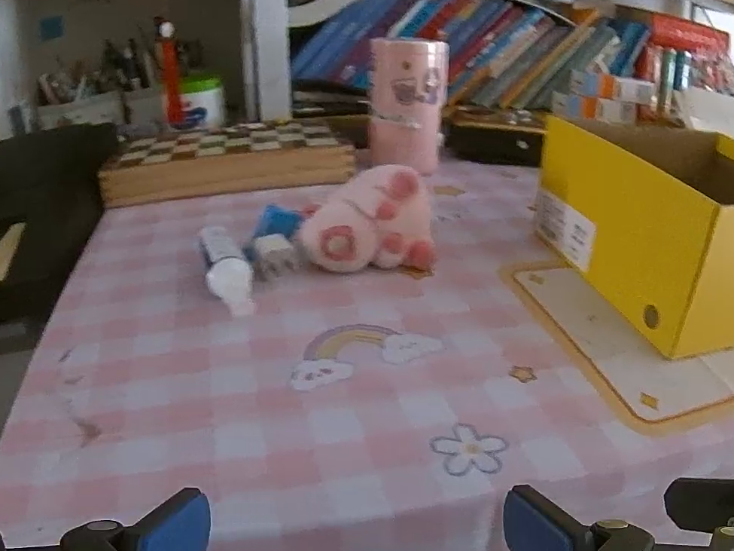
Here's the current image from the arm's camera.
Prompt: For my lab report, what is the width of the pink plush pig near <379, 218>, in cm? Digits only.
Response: 9.9

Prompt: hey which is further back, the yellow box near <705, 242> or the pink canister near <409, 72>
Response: pink canister

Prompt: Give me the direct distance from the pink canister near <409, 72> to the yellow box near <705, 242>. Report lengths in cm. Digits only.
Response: 39.9

